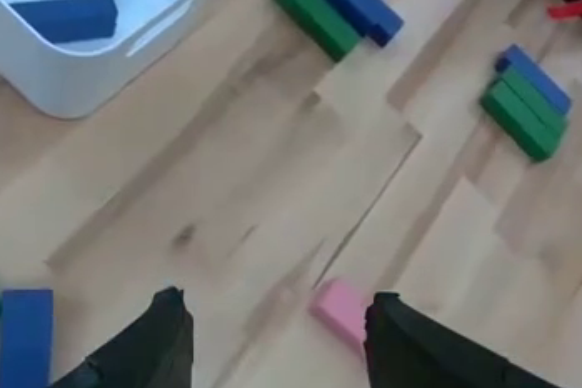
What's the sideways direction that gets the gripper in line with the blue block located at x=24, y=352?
Left.
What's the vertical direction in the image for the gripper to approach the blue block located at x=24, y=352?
Down.
